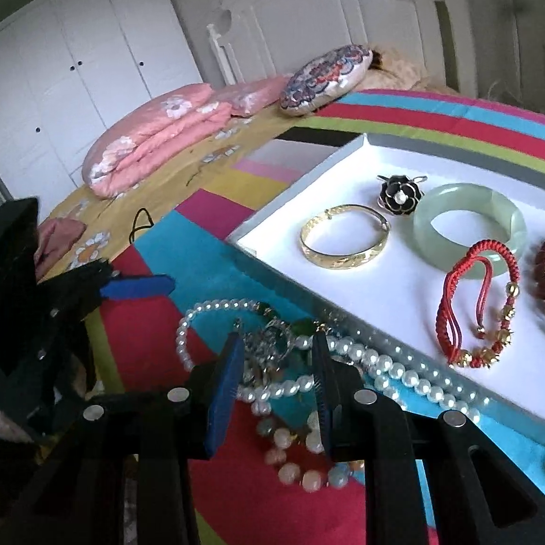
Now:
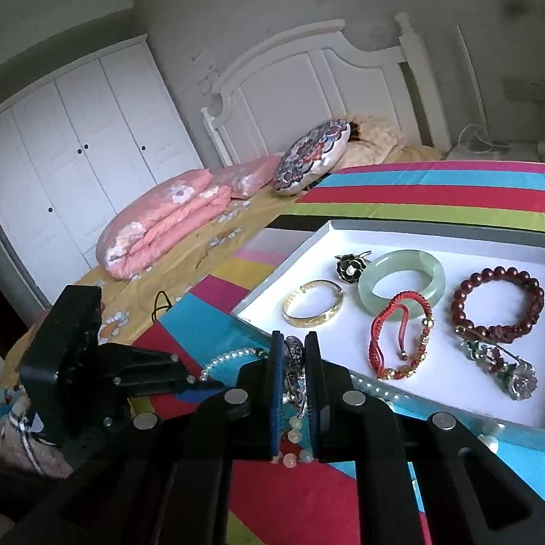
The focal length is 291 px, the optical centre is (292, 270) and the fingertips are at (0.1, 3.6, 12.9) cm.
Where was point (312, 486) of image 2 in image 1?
[341, 517]
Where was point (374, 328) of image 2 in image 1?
[448, 286]
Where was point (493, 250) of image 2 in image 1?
out of view
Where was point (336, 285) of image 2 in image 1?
[379, 214]
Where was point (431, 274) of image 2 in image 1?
[507, 223]
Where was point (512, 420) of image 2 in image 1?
out of view
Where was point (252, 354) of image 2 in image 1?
[253, 311]
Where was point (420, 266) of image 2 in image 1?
[488, 209]
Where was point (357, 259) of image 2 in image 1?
[411, 183]
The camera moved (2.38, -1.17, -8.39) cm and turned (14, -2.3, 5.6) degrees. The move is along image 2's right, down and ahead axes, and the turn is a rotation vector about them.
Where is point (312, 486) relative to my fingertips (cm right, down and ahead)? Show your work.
In image 1: (341, 517)
Lens distortion: too large to triangulate
Estimated depth ≈ 14.3 cm
Right of the camera ≈ 1.2 cm
Down from the camera ≈ 13.4 cm
From the fingertips = (right, down, depth) − fingertips = (1.2, 13.4, 14.3) − (0.1, 3.6, 12.9) = (1.1, 9.8, 1.4) cm
Is that point where the fingertips would close? no
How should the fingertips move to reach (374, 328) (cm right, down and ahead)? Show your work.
In image 1: (448, 286)
Lens distortion: too large to triangulate
Estimated depth ≈ 20.4 cm
Right of the camera ≈ 6.0 cm
Down from the camera ≈ 4.3 cm
From the fingertips = (right, down, depth) − fingertips = (6.0, 4.3, 20.4) − (0.1, 3.6, 12.9) = (5.9, 0.7, 7.5) cm
Is that point where the fingertips would close? no
